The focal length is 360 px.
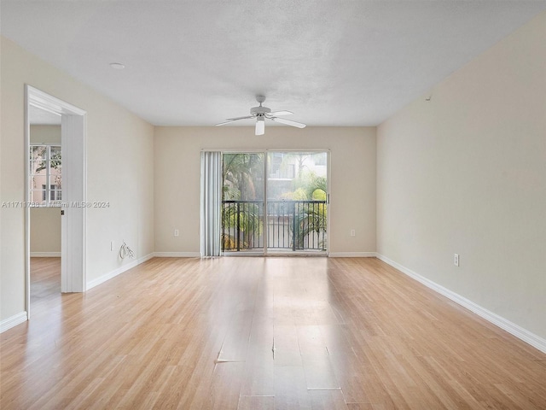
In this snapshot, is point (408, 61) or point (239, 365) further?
point (408, 61)

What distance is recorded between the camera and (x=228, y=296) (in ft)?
13.1

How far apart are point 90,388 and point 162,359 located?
18.8 inches

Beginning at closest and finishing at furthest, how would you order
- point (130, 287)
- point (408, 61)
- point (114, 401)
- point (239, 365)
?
1. point (114, 401)
2. point (239, 365)
3. point (408, 61)
4. point (130, 287)

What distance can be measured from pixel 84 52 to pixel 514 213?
4.05 metres

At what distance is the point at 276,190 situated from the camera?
685cm

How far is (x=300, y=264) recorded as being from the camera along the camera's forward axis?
235 inches

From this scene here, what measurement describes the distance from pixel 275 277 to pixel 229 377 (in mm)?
2849

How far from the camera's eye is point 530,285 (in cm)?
272

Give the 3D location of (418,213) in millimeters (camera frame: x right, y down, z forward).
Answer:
(1966, 110, 4824)

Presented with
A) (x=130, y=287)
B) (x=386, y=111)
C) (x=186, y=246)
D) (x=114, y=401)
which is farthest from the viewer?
(x=186, y=246)

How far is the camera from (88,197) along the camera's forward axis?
14.2 feet

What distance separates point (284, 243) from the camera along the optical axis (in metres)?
6.97

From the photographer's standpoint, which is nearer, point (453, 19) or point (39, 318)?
point (453, 19)

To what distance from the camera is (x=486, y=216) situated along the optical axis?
3.29 meters

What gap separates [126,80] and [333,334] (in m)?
3.53

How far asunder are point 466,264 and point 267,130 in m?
4.25

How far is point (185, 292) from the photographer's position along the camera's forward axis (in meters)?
4.15

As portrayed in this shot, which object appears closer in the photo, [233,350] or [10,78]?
[233,350]

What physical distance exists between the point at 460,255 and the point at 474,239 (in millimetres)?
334

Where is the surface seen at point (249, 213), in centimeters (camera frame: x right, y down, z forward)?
(-45, 17, 688)

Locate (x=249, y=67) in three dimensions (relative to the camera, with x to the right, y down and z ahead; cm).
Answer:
(-24, -142, 368)

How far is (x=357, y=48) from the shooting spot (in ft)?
10.5
